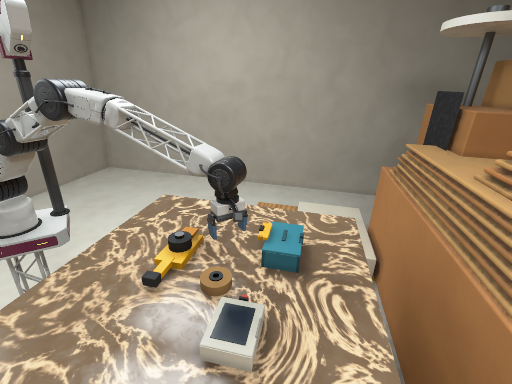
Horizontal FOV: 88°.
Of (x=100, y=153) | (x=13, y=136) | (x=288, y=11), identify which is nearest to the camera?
(x=13, y=136)

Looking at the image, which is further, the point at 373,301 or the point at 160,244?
the point at 160,244

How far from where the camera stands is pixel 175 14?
3.380 meters

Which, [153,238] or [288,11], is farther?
[288,11]

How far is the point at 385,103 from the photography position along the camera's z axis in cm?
324.2

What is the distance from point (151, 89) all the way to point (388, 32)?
3.125 metres

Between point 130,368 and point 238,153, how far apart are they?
3.400 m

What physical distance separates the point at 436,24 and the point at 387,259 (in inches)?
106.97

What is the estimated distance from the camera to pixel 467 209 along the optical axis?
1.103m

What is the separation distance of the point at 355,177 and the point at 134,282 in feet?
10.886

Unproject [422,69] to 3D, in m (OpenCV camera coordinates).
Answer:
(1.910, -1.405, 3.036)

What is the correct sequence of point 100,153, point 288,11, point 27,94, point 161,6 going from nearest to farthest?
point 27,94 < point 288,11 < point 161,6 < point 100,153

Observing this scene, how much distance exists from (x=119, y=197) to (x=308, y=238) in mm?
2902

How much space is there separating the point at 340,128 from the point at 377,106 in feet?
1.623

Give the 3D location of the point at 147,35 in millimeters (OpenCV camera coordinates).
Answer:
(-1455, -2098, 3548)

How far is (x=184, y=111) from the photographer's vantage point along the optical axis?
382.5cm

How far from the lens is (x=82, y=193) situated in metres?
3.405

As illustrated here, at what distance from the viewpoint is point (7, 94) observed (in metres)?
2.874

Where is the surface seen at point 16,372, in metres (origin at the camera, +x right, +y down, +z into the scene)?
(-0.552, 0.416, 0.611)

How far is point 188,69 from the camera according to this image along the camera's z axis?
359.6 cm

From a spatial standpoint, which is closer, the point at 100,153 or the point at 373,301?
the point at 373,301

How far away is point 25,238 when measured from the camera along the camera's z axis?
1207 millimetres

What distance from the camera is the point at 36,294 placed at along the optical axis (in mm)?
830
